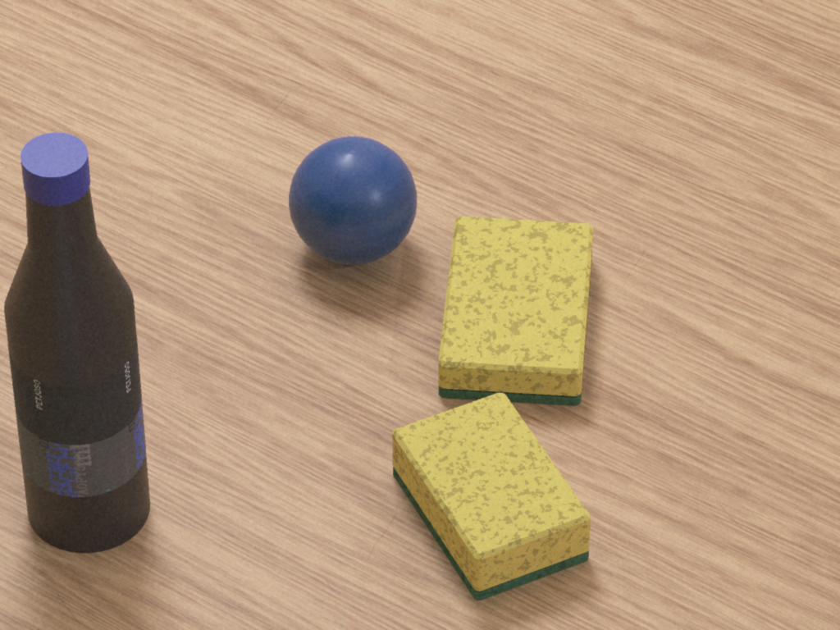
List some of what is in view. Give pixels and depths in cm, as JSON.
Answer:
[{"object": "ball", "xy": [353, 200], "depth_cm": 185.7}, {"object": "bottle", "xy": [75, 362], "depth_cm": 166.9}]

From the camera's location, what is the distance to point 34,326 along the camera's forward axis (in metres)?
1.662

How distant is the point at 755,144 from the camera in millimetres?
1970

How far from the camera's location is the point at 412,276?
1897 millimetres

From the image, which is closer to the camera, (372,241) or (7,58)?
(372,241)

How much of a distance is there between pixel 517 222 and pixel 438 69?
160mm

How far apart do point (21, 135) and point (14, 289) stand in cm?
32.2

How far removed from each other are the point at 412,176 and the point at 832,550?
0.303 meters

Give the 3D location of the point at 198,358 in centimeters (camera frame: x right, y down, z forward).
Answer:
(-11.3, 2.2, 185.5)

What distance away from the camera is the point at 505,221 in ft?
6.202

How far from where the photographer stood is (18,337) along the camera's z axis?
167.1 cm

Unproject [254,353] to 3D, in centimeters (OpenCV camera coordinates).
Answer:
(-8.4, 1.9, 185.7)

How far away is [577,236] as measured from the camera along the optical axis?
6.173ft

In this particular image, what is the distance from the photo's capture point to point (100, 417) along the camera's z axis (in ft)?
5.572

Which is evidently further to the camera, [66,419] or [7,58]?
[7,58]

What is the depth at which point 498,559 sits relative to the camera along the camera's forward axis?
5.648 ft

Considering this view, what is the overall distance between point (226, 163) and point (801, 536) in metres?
0.396

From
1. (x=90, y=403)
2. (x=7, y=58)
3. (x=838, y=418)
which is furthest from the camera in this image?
(x=7, y=58)
